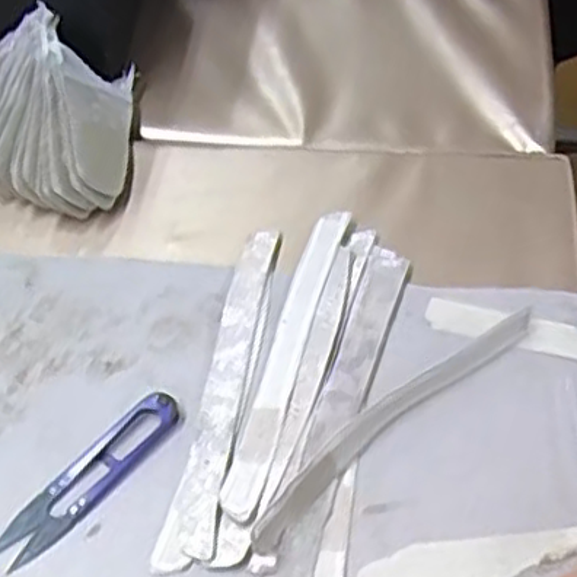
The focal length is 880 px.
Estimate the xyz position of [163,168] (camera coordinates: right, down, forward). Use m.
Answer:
(-0.072, -0.069, 0.521)

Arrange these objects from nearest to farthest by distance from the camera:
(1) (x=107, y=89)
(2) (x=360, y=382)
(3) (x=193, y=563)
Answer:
(3) (x=193, y=563), (2) (x=360, y=382), (1) (x=107, y=89)

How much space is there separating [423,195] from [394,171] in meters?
0.027

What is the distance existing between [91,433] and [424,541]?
163mm

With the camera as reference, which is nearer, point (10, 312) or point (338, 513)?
point (338, 513)

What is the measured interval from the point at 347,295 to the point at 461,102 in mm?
174

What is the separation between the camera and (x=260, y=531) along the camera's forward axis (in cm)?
35.7

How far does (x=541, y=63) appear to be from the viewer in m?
0.575

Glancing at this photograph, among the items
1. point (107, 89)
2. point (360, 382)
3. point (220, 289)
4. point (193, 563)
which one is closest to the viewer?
point (193, 563)

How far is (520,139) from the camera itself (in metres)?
0.538

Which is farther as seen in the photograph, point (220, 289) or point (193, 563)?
point (220, 289)

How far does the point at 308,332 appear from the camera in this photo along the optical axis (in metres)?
0.445

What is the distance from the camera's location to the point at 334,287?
1.507 ft

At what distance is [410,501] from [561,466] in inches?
2.88

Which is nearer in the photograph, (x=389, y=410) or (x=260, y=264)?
(x=389, y=410)

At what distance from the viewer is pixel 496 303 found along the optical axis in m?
0.453

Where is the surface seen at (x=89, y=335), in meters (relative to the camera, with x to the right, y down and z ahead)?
(-0.101, 0.024, 0.453)

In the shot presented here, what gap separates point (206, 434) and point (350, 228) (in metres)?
0.145

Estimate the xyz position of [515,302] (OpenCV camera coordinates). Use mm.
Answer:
(117, 7, 452)

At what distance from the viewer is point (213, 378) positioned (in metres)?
0.432

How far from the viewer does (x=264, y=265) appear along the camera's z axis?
0.474 m

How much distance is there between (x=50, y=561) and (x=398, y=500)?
6.10 inches

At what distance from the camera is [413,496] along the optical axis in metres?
0.394
